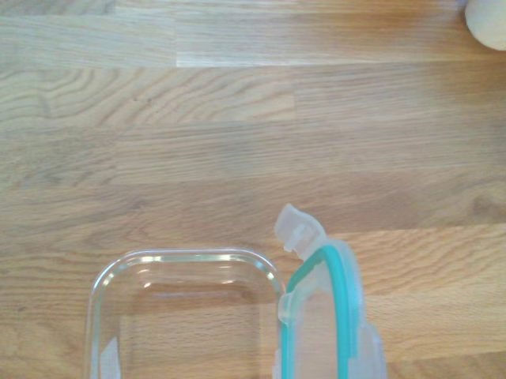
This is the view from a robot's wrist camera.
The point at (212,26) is 0 mm above the tabletop.
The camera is 377 mm above the tabletop.
